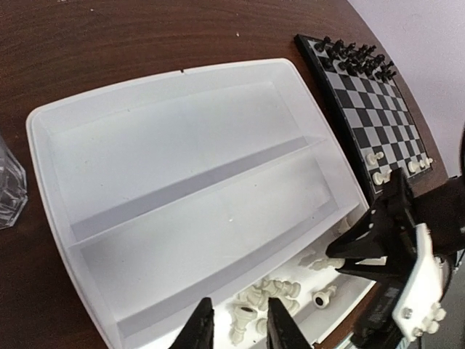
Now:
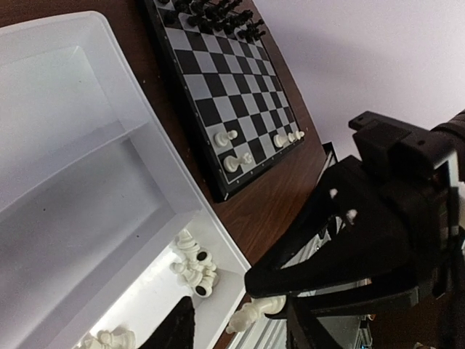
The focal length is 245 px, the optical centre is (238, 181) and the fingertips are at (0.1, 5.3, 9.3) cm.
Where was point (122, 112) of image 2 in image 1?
[306, 131]
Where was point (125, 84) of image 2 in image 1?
[310, 112]
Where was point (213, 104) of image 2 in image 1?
[364, 132]
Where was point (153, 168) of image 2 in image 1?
[327, 172]
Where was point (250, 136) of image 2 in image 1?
[390, 160]
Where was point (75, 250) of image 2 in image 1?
[271, 218]
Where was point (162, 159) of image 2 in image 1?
[335, 165]
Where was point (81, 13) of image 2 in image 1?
[276, 59]
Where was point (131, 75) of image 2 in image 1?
[316, 106]
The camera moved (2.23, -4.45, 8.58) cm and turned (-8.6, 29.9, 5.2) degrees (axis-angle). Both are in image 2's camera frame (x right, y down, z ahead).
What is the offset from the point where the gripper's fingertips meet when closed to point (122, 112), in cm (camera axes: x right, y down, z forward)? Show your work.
Same point in image 1: (306, 131)
Lens distortion: too large to triangulate
Estimated depth ≈ 18.0 cm
Right of the camera ≈ -9.6 cm
Down from the camera ≈ -5.7 cm
From the fingertips = (right, down, depth) - fingertips = (-9.6, -5.7, 18.0) - (0.1, 5.3, 9.3) = (-9.7, -11.0, 8.7) cm
Between the fingers? no
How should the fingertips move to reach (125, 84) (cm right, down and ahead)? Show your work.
Same point in image 1: (310, 112)
Lens distortion: too large to triangulate
Estimated depth ≈ 16.4 cm
Right of the camera ≈ -8.7 cm
Down from the camera ≈ -7.4 cm
From the fingertips = (right, down, depth) - fingertips = (-8.7, -7.4, 16.4) - (0.1, 5.3, 9.3) = (-8.8, -12.7, 7.1) cm
Between the fingers? no
